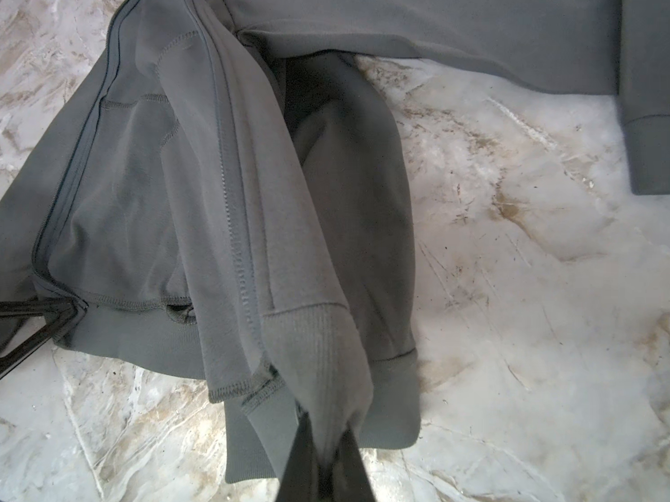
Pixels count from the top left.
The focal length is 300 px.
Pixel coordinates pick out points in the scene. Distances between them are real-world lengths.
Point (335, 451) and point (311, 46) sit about 324 mm from each other.
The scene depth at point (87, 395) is 272 mm.
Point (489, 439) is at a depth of 222 mm.
